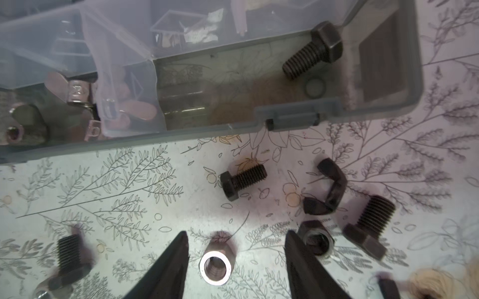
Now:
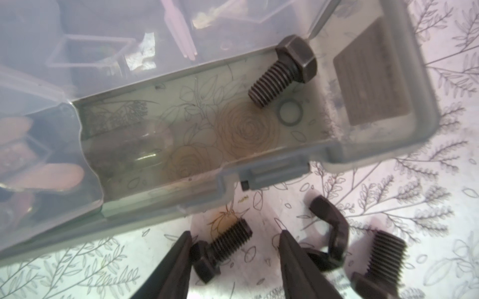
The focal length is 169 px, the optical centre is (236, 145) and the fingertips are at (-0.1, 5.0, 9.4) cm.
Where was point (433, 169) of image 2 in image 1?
[440, 155]
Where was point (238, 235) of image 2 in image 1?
[256, 173]
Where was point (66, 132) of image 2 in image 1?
[147, 82]
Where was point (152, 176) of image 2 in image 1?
[199, 123]
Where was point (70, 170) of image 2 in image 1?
[149, 107]
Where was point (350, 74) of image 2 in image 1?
[370, 59]
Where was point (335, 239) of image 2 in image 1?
[333, 189]
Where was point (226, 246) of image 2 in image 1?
[246, 177]
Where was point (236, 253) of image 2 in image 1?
[253, 190]
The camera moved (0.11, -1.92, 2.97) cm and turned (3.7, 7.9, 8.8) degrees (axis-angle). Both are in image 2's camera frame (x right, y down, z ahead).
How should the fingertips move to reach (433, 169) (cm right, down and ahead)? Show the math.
In image 1: (440, 155)
Lens distortion: small
Corrected for the turn = (440, 155) rotated by (-3.7, -7.9, -8.8) degrees = (391, 138)
Disparity in x = 391 - 433 = -42 px
Pixels from centre = 391 - 236 = 155 px
Depth = (focal length * move right - pixels from centre * move ahead) / disparity = (169 * 0.11 - 155 * 2.97) / (-42) = (18.59 - 460.35) / (-42) = -441.76 / (-42) = 10.5 cm
Right of the camera = (x - centre x) * depth / focal length = (433 - 236) * 10.5 / 169 = 12.2 cm
Down from the camera = (y - centre y) * depth / focal length = (169 - 145) * 10.5 / 169 = 1.5 cm
From the fingertips = (right, down, depth) - fingertips = (12.2, 1.5, 10.5) - (-0.1, 5.0, 9.4) = (12.3, -3.5, 1.1) cm
If I closed now, would that point be between the fingertips? no
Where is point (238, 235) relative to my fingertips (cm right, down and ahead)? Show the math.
In image 1: (256, 173)
Lens distortion: small
Corrected for the turn = (256, 173) rotated by (-3.7, -7.9, -8.8) degrees = (238, 182)
Disparity in y = 182 - 235 = -53 px
Pixels from centre = 182 - 145 = 37 px
Depth = (focal length * move down - pixels from centre * move ahead) / disparity = (169 * (-1.92) - 37 * 2.97) / (-53) = (-324.48 - 109.89) / (-53) = -434.37 / (-53) = 8.2 cm
Right of the camera ~ 0.1 cm
Down from the camera ~ 4.1 cm
From the fingertips = (right, down, depth) - fingertips = (0.1, 4.1, 8.2) - (-0.1, 5.0, 9.4) = (0.2, -0.9, -1.2) cm
If I closed now, would that point be between the fingertips? maybe
